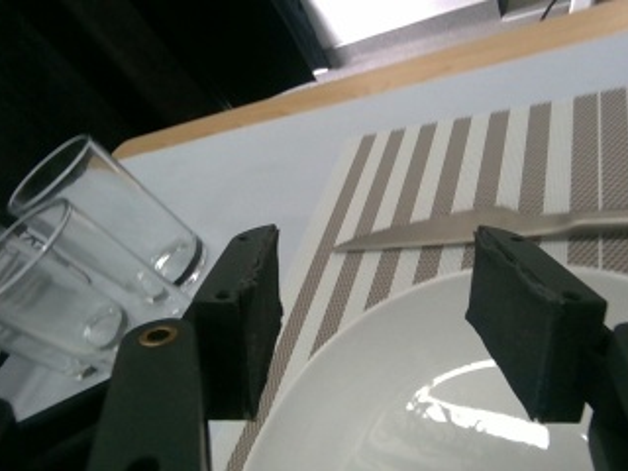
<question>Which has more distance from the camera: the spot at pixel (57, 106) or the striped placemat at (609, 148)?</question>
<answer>The spot at pixel (57, 106).</answer>
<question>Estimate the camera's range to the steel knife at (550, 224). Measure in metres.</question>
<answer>0.184 metres.</answer>
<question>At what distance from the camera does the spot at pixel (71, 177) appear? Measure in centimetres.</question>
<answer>24.0 centimetres.</answer>
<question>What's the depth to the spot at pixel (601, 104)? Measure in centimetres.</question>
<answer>21.4 centimetres.</answer>
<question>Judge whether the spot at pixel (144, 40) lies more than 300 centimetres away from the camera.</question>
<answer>No.</answer>
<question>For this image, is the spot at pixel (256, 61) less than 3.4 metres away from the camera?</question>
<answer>Yes.</answer>
